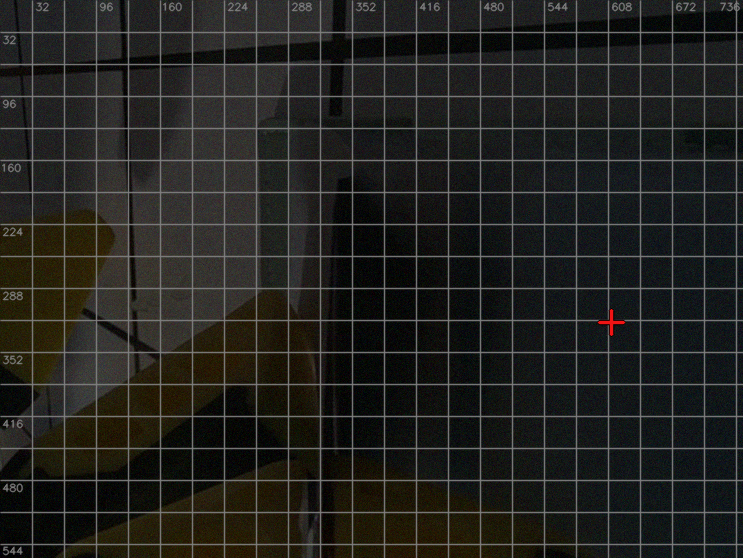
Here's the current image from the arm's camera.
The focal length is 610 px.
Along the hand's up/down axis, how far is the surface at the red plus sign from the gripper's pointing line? 22 mm up.
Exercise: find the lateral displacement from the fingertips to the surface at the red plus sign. 47 mm right.
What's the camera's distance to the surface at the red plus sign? 95 mm.
